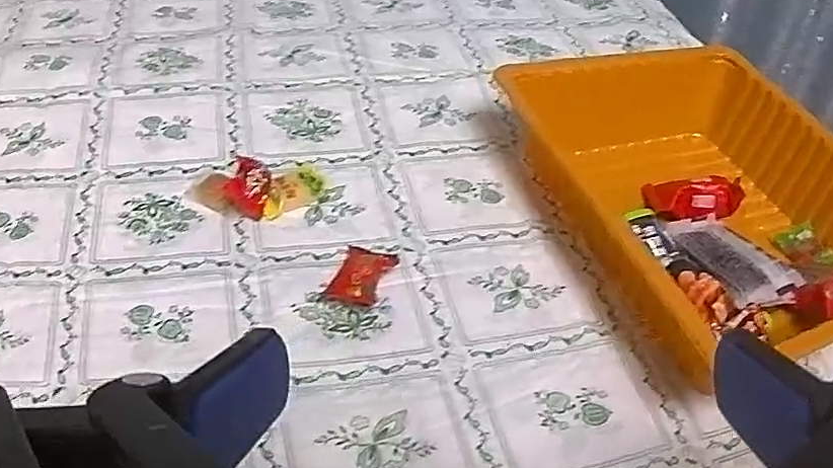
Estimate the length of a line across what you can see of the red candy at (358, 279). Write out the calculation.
Real size ≈ 3.6 cm
Edge pixels: (344, 306), (375, 250)
Size in pixels = √((375 − 344)² + (306 − 250)²) = 64 px
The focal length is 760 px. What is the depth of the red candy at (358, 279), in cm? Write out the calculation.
Distance = focal length × real size ÷ size in pixels = 760 × 3.6 ÷ 64 = 42.8 cm
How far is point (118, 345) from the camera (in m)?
0.354
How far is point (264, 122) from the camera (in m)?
0.525
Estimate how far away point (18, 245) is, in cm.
38.9
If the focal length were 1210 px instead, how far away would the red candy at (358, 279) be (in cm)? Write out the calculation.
Distance = focal length × real size ÷ size in pixels = 1210 × 3.6 ÷ 64 = 68.1 cm
